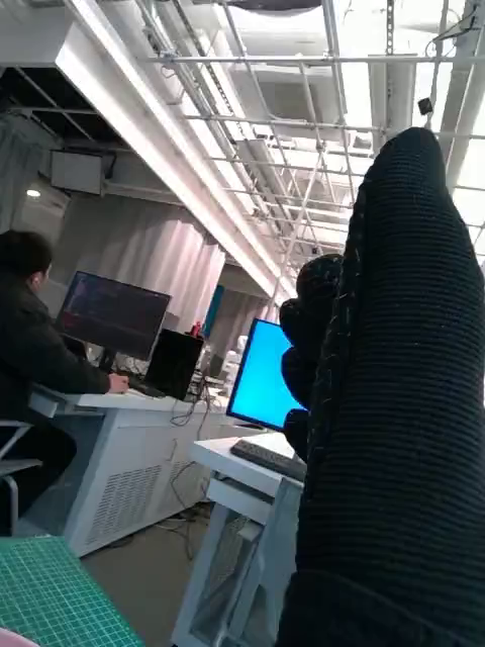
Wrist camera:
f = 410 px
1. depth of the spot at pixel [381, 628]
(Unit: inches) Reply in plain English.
The camera depth at the spot at pixel [381, 628] is 1.9 in.
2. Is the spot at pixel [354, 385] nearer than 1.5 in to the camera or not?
nope
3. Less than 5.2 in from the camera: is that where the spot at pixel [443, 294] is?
yep
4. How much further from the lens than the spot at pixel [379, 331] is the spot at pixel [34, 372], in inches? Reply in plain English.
Behind the spot at pixel [379, 331], at a greater camera distance, sits the spot at pixel [34, 372], by 43.7 in.
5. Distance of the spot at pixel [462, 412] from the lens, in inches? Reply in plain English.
The estimated depth of the spot at pixel [462, 412] from the camera is 2.3 in.
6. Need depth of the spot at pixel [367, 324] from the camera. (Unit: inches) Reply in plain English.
Along the camera's viewing axis, the spot at pixel [367, 324] is 2.5 in out.
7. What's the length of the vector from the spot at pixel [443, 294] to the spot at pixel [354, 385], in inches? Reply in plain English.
Between the spot at pixel [443, 294] and the spot at pixel [354, 385], the distance is 0.8 in.
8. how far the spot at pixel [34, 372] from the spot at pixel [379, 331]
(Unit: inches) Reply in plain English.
Between the spot at pixel [34, 372] and the spot at pixel [379, 331], the distance is 50.5 in.
